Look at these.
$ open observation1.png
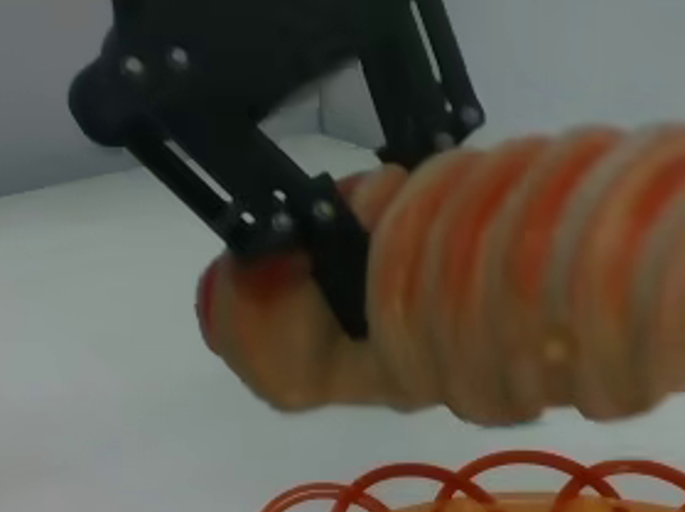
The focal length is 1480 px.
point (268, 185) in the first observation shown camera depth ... 30 centimeters.
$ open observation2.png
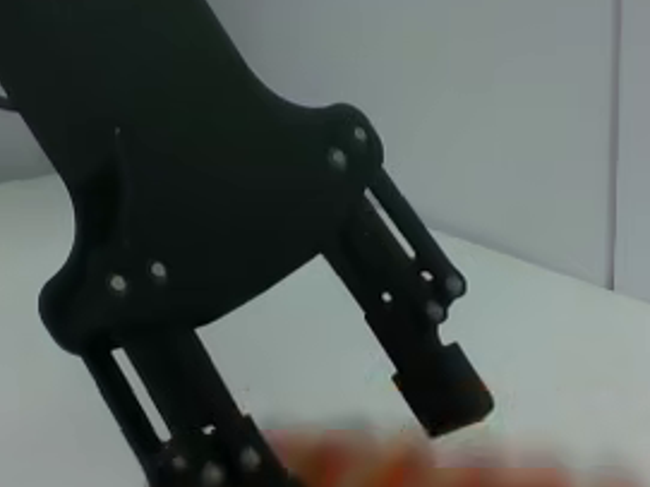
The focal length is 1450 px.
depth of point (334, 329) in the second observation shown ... 69 centimeters.
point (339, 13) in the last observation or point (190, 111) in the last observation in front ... Point (190, 111) in the last observation.
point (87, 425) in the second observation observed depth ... 59 centimeters.
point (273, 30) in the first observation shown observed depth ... 30 centimeters.
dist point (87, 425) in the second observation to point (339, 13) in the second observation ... 37 centimeters.
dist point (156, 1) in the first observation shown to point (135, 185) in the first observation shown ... 66 centimeters.
